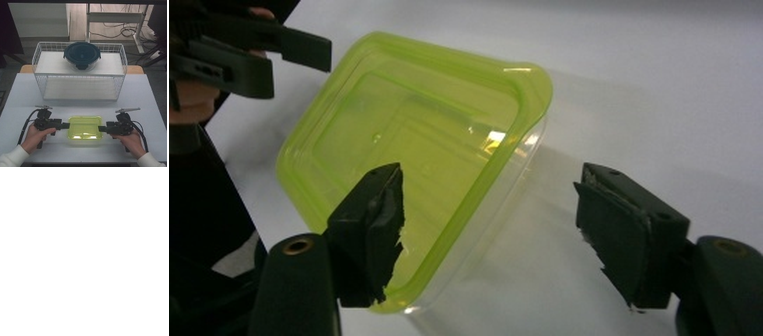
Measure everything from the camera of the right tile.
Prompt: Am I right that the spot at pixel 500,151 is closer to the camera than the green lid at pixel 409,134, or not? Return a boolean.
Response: True

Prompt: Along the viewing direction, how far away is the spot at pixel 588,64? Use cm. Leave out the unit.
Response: 16.7

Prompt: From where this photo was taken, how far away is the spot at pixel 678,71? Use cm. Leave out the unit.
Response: 14.1

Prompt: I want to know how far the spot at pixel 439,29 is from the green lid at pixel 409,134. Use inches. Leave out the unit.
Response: 3.8

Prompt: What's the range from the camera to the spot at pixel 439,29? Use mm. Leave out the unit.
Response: 247

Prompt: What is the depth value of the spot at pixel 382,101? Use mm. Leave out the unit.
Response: 242

